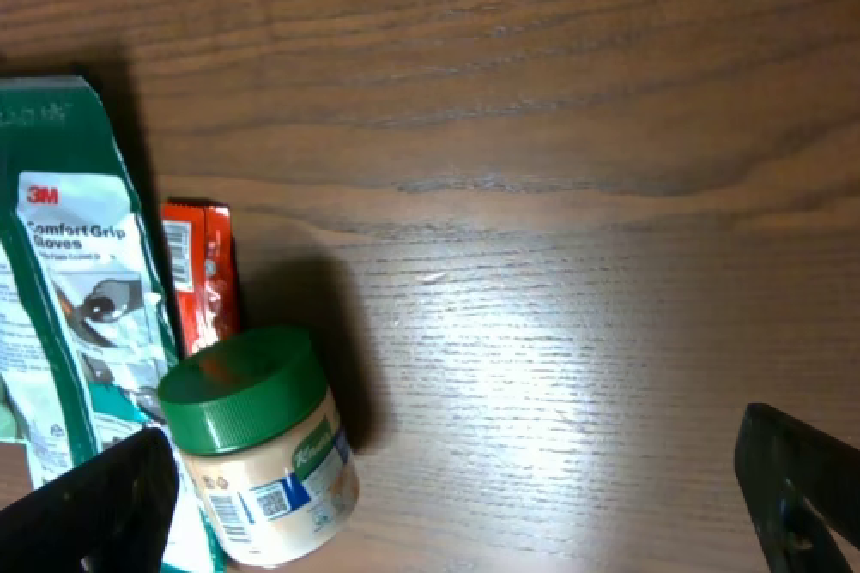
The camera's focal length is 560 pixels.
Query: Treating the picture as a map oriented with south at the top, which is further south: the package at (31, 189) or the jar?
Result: The package
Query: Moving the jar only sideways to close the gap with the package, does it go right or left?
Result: Left
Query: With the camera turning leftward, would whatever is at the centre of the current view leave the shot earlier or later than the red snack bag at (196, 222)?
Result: Earlier
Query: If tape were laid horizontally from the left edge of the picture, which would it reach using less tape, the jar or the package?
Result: The package
